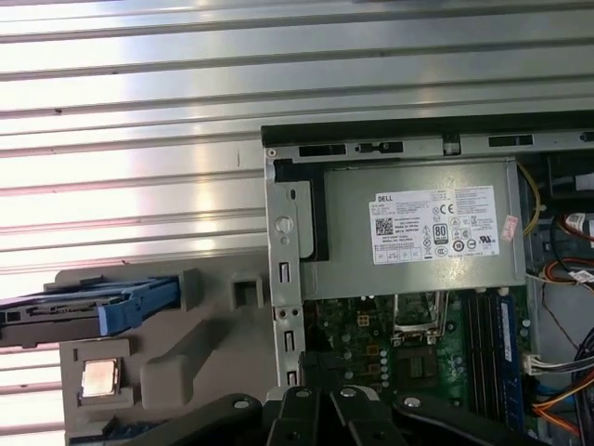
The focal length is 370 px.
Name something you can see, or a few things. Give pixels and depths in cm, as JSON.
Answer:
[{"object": "small square chip", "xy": [100, 376], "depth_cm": 35.2}, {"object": "disk", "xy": [56, 311], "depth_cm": 21.9}]

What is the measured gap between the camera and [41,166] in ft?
1.240

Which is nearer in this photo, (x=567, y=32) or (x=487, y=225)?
(x=487, y=225)

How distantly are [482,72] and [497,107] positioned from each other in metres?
0.041

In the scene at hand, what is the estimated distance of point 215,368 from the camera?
364mm

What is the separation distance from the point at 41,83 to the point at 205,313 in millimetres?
296

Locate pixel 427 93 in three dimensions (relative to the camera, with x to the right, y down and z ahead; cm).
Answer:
(14.1, -14.2, 39.0)

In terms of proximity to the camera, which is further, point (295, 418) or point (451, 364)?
point (451, 364)

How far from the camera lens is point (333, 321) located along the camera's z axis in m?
0.357

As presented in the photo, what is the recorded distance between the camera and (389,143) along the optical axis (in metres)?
0.213

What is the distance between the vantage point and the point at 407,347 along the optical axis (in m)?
0.357

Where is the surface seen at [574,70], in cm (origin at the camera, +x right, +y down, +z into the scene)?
(30.2, -17.0, 39.5)

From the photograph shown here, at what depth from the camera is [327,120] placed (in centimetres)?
38.6

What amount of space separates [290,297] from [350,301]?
0.166m

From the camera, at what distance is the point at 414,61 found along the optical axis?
0.391 metres

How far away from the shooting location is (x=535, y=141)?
0.216 metres

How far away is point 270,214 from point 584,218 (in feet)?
0.903

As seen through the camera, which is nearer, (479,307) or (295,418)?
(295,418)
